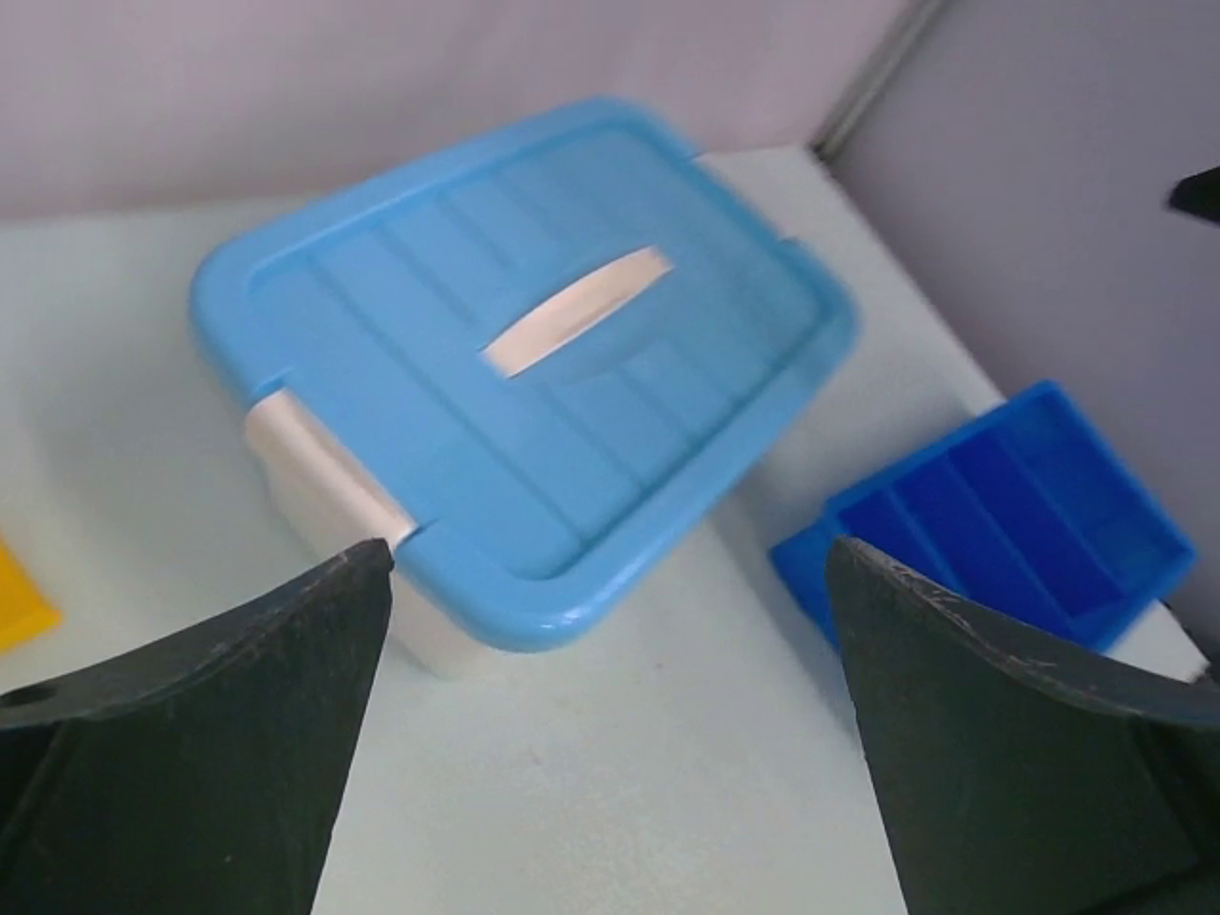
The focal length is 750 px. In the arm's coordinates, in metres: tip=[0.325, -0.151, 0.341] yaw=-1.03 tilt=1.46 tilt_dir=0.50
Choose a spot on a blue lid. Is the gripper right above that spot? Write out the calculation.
Blue lid: at (548, 481)
Where the gripper would land: (416, 798)
Offset right in the image ≈ 0.022 m
Offset up in the image ≈ 0.107 m
Image right, in the arm's axes = (cos(yaw), sin(yaw)) = (cos(-1.03), sin(-1.03)) = (0.515, -0.857)
Image up, in the arm's axes = (-sin(yaw), cos(yaw)) = (0.857, 0.515)
Move = offset right * image right + offset up * image up = 0.022 * (0.515, -0.857) + 0.107 * (0.857, 0.515) = (0.103, 0.036) m
Goal = tip + move = (0.325, -0.151) + (0.103, 0.036) = (0.428, -0.115) m
Distance to move = sqrt(0.103^2 + 0.036^2) = 0.109 m
Lined up (within 0.02 m)? 0.109 >= 0.02, so no
